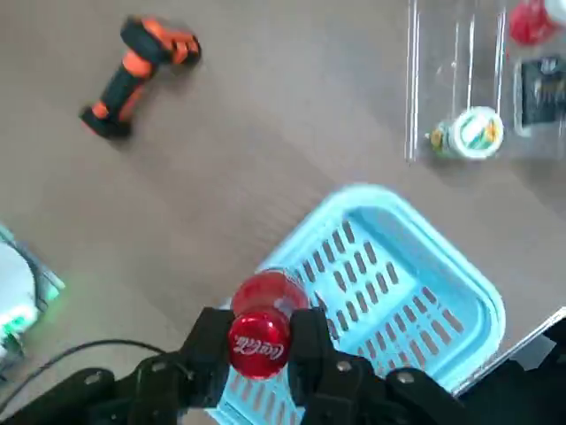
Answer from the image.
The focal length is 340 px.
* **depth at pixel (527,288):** 51.8 cm
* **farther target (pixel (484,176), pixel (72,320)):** pixel (72,320)
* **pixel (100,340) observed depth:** 59.9 cm
